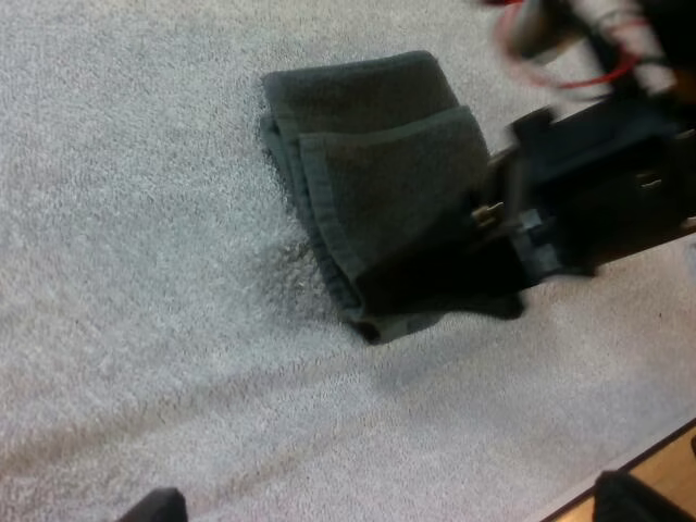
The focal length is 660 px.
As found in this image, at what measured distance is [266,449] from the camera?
1.087 ft

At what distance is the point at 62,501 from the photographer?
0.284 m

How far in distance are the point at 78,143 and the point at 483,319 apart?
251 millimetres

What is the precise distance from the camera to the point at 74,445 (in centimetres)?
29.1

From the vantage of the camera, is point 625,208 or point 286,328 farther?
point 286,328

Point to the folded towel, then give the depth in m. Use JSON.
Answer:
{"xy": [382, 185], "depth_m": 0.392}

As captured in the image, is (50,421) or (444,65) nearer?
(50,421)

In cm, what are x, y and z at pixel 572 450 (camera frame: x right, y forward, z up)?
(13.5, 42.8, -11.4)

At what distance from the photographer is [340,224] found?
1.226 feet

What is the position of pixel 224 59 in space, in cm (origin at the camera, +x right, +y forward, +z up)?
(-7.5, 36.5, 11.7)

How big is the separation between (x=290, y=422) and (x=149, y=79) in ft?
0.623

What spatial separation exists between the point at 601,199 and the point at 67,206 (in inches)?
9.22

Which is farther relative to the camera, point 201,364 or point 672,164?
point 201,364

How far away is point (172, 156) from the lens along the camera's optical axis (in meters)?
0.337

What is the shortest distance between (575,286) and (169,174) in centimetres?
28.5

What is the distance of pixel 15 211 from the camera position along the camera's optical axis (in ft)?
0.980

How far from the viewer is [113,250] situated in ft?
1.033

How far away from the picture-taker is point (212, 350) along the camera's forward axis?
32.9 cm
